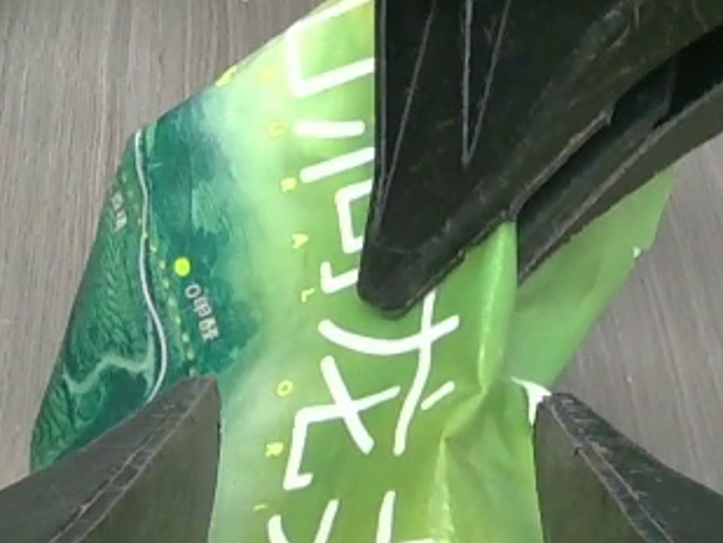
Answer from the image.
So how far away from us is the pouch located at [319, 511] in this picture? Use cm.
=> 18.0
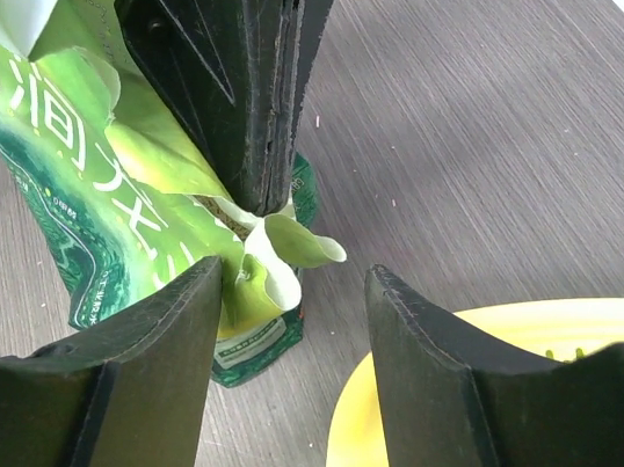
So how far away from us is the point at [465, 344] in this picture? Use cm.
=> 8.2
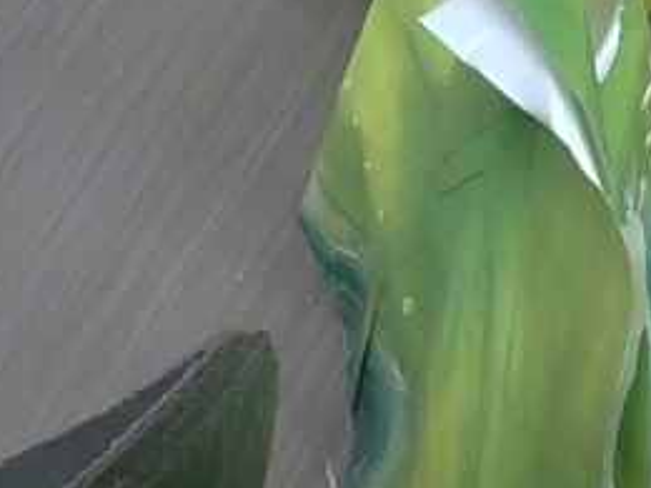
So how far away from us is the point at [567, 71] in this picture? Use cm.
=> 16.2
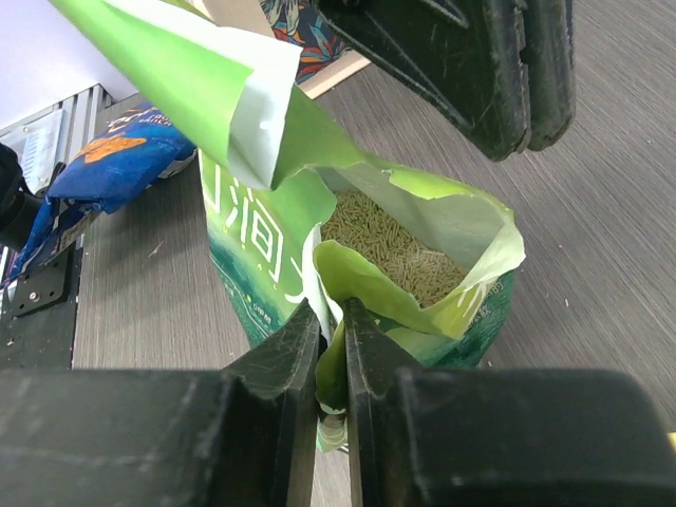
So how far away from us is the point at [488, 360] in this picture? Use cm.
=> 30.3
